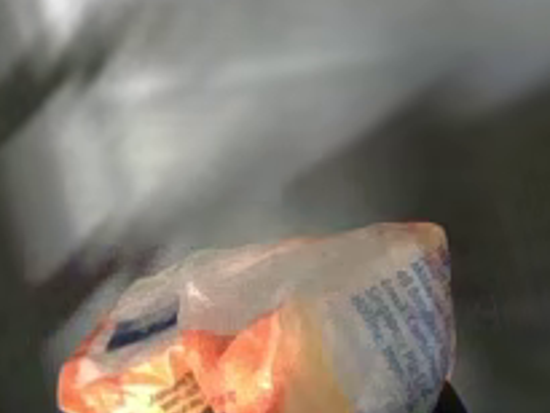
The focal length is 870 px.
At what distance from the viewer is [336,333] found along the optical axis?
78 mm

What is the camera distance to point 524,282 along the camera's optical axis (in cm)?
14.3

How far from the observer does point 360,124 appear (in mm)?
140

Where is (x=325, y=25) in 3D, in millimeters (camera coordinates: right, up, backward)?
(8, 29, -136)

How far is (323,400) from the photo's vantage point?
0.075 m

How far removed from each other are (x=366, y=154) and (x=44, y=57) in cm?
5.6

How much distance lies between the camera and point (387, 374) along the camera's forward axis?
0.260ft

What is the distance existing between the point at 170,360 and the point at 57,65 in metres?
0.072

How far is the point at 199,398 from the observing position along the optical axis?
90mm

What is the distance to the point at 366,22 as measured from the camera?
5.27 inches

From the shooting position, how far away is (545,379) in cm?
14.8

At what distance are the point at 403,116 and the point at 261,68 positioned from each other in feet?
0.079

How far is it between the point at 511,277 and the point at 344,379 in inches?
2.94

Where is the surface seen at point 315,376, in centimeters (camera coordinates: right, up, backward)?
(0.4, -1.4, -7.5)

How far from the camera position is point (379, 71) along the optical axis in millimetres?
136

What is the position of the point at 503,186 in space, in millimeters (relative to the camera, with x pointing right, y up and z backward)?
(37, 3, -138)

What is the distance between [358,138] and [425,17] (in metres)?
0.022
